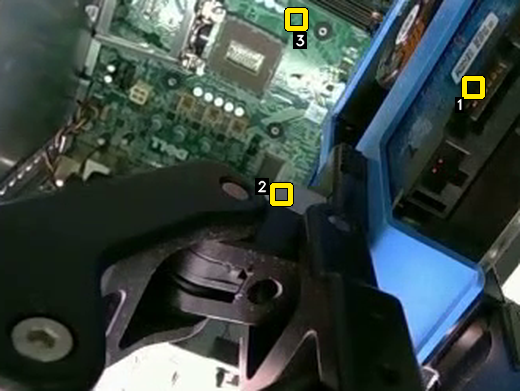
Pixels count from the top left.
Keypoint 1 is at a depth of 12.8 centimeters.
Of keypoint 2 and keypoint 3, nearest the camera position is keypoint 2.
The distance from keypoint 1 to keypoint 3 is 29.2 centimeters.
